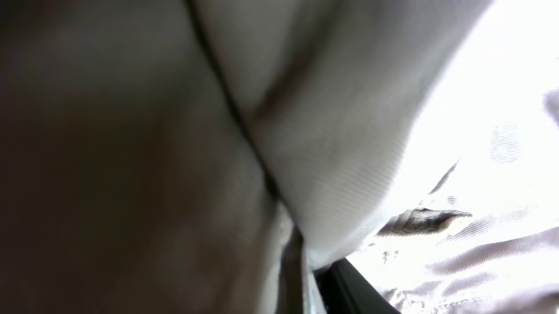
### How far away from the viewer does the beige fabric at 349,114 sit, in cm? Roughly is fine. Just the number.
11

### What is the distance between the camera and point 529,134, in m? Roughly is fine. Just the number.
0.15

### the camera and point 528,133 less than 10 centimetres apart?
no

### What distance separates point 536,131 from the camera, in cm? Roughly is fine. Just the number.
15

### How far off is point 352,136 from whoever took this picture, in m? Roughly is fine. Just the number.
0.11

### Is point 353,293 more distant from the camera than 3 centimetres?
yes

